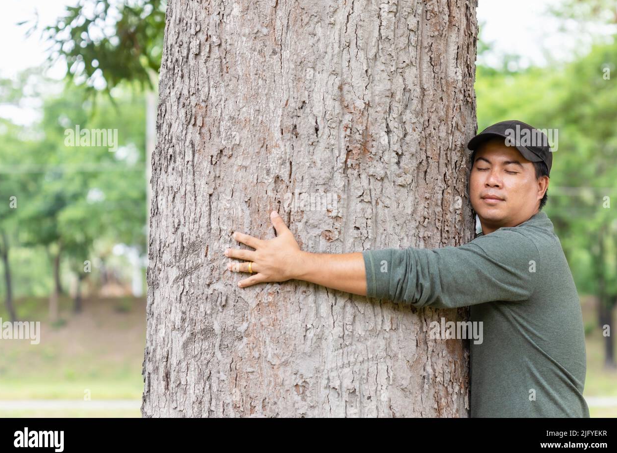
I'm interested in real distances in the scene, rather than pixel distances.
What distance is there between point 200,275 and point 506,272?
116 cm

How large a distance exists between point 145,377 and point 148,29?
4419mm

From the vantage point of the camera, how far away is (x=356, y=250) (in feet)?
7.53

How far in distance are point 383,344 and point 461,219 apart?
659 millimetres

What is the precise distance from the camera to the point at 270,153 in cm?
227

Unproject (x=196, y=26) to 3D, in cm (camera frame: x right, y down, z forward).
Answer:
(-44, -78, 242)

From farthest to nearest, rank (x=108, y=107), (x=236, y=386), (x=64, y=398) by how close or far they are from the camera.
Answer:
(x=108, y=107) > (x=64, y=398) > (x=236, y=386)

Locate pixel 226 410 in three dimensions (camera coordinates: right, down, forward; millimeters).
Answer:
(-296, 668, 2256)

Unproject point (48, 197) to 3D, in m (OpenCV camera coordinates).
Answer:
(-8.75, -0.96, 20.95)

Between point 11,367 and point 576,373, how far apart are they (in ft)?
70.5

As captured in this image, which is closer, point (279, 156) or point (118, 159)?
point (279, 156)

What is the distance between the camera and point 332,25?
230cm

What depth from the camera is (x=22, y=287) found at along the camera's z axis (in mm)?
31441

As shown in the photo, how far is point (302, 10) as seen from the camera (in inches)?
90.5

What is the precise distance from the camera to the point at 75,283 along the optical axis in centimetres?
2819

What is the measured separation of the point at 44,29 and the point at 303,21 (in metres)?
3.45

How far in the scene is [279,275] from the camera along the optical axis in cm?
221

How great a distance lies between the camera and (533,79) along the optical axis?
17.0 m

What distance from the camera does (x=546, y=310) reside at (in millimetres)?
2570

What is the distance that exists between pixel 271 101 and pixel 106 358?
20862 mm

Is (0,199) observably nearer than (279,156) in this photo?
No

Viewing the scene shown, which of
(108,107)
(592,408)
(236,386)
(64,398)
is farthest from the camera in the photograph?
(108,107)

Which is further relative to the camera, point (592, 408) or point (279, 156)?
point (592, 408)
